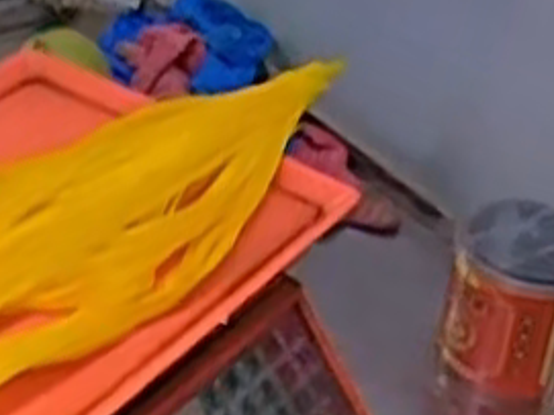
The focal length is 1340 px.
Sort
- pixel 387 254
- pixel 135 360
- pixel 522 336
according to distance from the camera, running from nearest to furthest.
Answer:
pixel 135 360
pixel 522 336
pixel 387 254

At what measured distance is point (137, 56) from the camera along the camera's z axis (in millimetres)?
1063

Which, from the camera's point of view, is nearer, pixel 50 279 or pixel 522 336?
pixel 50 279

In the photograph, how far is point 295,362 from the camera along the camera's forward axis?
0.702 metres

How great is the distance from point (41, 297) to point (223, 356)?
0.101 m

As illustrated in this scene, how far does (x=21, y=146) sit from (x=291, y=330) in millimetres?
216

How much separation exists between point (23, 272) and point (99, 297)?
0.039 m

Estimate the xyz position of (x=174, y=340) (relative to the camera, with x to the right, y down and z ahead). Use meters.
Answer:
(-0.047, 0.061, 0.622)

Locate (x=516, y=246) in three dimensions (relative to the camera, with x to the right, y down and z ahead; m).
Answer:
(0.137, 0.022, 0.787)

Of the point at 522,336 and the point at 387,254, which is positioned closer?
the point at 522,336

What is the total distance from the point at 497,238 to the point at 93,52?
1.209 ft

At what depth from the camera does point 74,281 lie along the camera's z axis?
2.091 ft

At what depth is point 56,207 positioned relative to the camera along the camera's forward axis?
674 millimetres

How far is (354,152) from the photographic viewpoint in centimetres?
100.0

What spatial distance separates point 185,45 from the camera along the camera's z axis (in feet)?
3.397

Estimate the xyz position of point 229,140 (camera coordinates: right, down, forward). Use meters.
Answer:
(-0.026, -0.037, 0.736)

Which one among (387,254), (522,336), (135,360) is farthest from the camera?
(387,254)

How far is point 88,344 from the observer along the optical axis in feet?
1.998

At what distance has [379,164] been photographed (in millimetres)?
1015

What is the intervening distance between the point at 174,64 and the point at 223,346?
0.413 meters

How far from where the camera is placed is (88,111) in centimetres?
80.8

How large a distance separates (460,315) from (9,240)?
278mm
